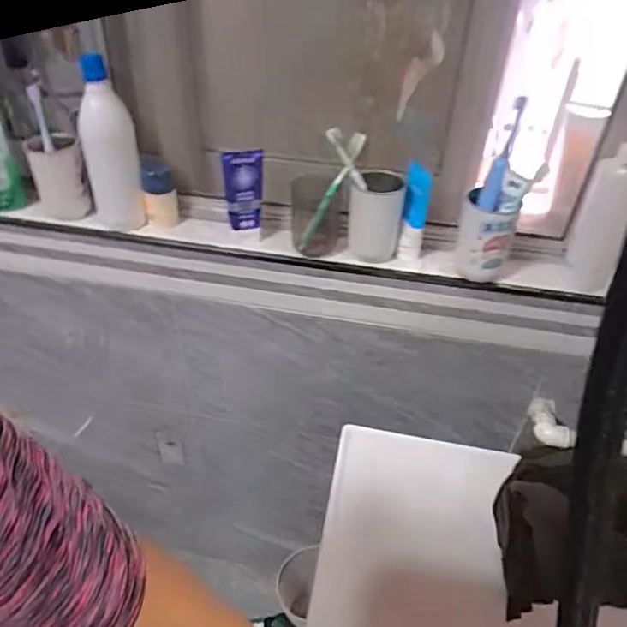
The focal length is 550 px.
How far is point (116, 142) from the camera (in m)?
0.796
